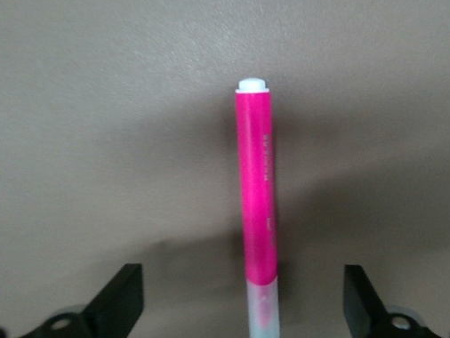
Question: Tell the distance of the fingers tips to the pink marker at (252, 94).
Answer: approximately 8.5 cm

